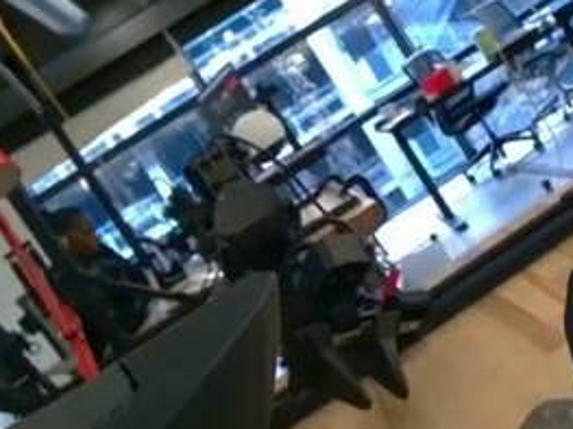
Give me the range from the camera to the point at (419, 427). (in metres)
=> 0.59 m
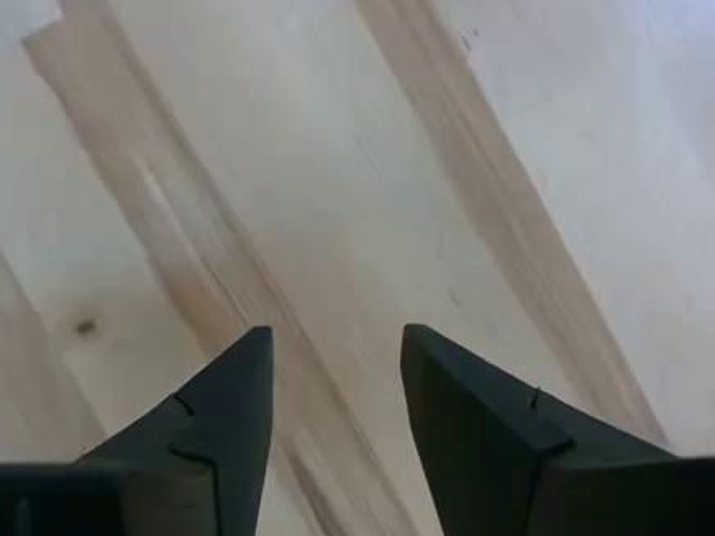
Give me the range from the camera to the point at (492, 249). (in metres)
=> 0.15 m
